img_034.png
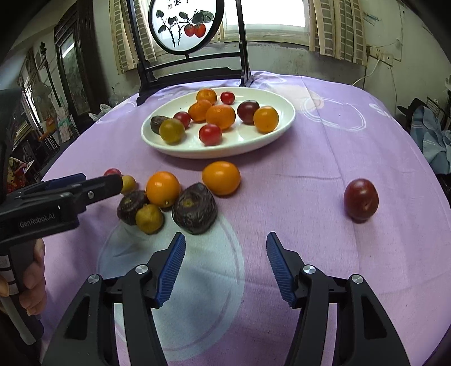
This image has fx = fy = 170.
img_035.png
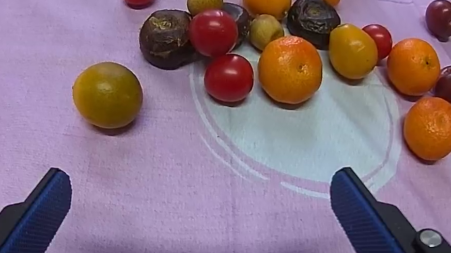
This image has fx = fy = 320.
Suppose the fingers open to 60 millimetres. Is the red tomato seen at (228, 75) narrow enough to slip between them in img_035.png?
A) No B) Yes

B) Yes

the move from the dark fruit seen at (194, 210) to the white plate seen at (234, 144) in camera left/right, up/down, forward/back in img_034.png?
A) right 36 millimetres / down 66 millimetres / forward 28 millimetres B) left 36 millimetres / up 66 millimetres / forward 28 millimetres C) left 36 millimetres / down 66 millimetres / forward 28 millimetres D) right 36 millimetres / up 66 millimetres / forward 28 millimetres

D) right 36 millimetres / up 66 millimetres / forward 28 millimetres

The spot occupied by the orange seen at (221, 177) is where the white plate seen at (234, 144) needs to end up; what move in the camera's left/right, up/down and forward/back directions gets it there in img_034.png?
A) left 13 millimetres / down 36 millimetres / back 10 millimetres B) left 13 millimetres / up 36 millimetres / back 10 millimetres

A) left 13 millimetres / down 36 millimetres / back 10 millimetres

